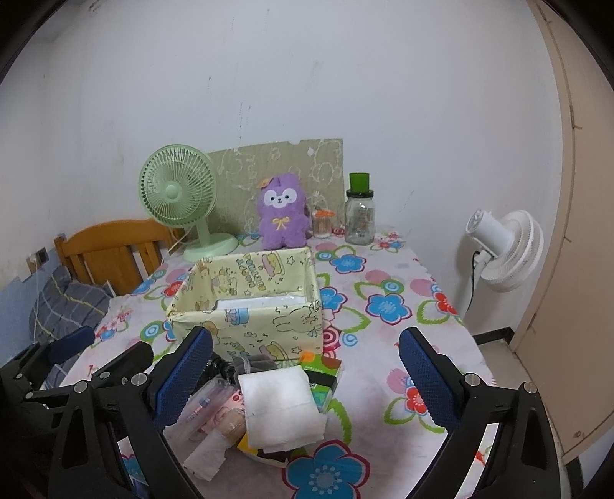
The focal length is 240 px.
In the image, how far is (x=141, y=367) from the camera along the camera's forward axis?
0.116 metres

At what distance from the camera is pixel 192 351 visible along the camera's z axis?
0.284ft

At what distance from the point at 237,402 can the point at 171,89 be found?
0.874 m

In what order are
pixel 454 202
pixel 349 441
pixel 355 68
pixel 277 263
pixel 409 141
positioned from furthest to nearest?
1. pixel 454 202
2. pixel 409 141
3. pixel 355 68
4. pixel 277 263
5. pixel 349 441

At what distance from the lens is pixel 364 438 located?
19.6 cm

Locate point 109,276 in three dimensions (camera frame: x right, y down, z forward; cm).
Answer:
(-93.2, 6.6, 84.0)

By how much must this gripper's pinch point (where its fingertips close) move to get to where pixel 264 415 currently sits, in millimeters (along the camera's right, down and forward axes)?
(-39, 107, 58)

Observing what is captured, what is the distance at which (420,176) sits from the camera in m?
0.659

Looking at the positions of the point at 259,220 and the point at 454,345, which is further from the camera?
the point at 259,220

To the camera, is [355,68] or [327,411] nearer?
[327,411]

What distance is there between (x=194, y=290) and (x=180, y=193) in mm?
274

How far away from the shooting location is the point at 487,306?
2.977 ft

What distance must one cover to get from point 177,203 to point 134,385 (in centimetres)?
53.0

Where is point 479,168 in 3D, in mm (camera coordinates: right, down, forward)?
(622, -336, 621)

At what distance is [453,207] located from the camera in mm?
696

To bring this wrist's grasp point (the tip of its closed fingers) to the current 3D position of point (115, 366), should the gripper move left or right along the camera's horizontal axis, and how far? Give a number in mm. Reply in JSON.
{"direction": "left", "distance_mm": 112}

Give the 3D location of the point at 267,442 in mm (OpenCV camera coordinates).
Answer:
(-34, 161, 165)

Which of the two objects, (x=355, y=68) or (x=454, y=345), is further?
(x=355, y=68)

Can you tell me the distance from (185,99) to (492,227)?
1037 mm

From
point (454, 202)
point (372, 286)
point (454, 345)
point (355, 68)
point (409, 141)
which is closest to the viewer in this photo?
point (454, 345)

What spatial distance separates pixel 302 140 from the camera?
629 mm

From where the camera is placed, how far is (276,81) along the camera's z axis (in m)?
0.540

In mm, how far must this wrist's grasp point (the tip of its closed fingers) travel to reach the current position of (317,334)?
163

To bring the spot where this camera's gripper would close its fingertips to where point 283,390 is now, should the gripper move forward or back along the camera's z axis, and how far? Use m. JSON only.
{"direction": "forward", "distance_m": 0.082}

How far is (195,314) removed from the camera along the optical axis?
253 mm

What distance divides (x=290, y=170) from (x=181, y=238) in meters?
0.444

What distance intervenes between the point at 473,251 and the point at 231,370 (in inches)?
36.63
